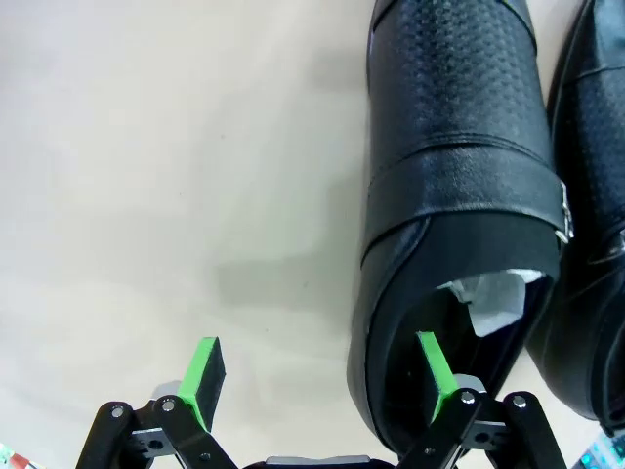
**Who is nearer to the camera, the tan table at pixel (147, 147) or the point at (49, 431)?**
the tan table at pixel (147, 147)

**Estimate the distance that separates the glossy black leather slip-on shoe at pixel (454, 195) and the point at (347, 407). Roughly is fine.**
19 cm

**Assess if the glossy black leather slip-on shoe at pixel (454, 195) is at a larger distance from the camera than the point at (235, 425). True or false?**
false

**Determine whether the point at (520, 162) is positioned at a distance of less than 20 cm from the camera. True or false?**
true

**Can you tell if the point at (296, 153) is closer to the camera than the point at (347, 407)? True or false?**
true

